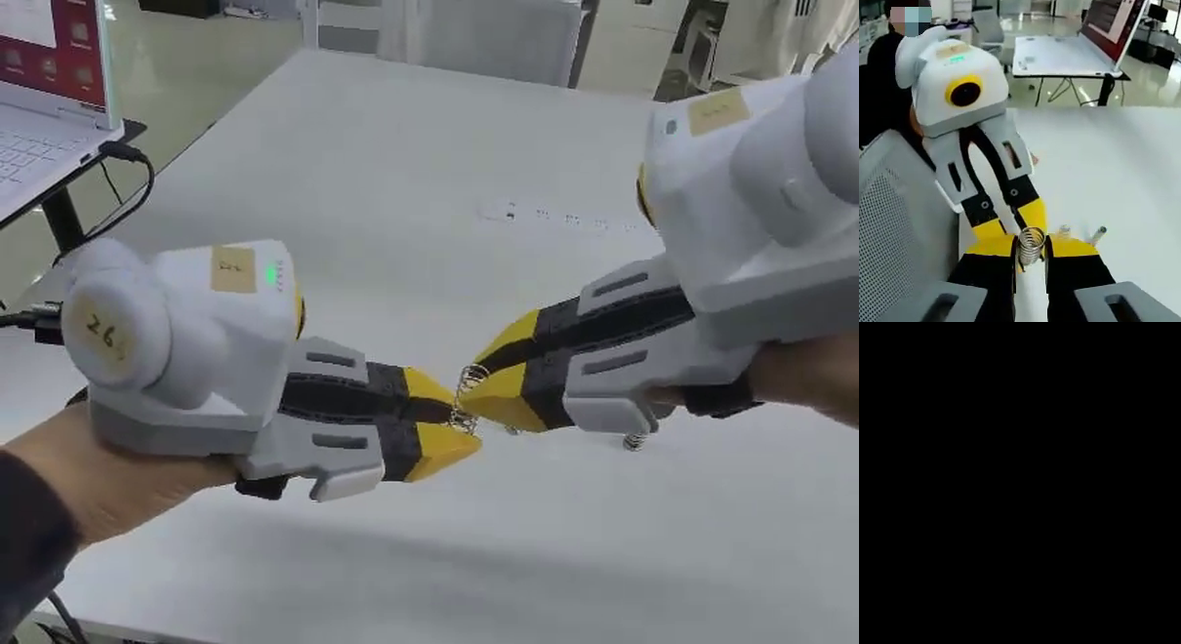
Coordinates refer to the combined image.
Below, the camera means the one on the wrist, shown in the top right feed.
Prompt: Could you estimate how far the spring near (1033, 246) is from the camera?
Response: Approximately 115 mm

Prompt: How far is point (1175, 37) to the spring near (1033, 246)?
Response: Approximately 6304 mm

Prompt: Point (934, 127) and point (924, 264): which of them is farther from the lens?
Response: Point (924, 264)

